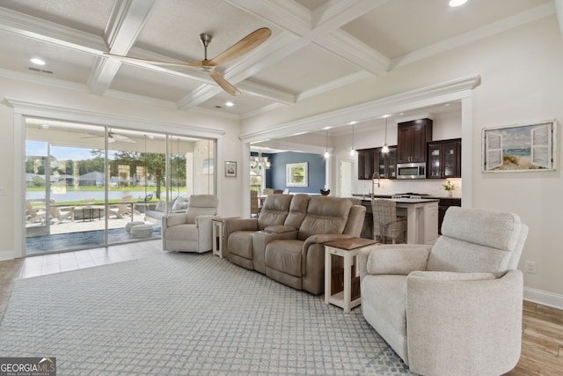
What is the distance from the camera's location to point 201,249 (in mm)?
4602

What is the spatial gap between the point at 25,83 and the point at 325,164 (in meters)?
7.92

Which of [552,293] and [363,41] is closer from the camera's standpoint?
[552,293]

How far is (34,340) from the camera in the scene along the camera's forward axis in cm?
207

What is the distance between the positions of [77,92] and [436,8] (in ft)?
18.2

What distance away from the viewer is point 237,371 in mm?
1735

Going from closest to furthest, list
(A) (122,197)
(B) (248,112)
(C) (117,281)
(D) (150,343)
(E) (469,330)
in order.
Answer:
(E) (469,330), (D) (150,343), (C) (117,281), (A) (122,197), (B) (248,112)

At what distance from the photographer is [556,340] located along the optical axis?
2.11 metres

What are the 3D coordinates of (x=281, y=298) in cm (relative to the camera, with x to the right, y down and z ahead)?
(0, 115, 282)

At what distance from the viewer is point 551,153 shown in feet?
8.81

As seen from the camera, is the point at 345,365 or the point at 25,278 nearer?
the point at 345,365

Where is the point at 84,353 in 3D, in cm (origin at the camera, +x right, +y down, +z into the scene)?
(-138, 116, 192)

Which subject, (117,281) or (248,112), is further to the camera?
(248,112)

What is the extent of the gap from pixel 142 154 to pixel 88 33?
2.79m

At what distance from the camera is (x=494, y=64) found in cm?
302

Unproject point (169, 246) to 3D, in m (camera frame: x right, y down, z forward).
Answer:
(-1.93, 1.02, 4.69)

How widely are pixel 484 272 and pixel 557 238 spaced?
1600mm

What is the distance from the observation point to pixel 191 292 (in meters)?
2.98

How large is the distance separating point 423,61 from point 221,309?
3.88 metres

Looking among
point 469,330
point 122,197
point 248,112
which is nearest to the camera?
point 469,330

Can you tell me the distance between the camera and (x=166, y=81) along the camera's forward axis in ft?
15.2

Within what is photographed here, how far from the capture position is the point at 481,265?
1892 mm

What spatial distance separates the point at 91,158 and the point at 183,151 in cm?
174
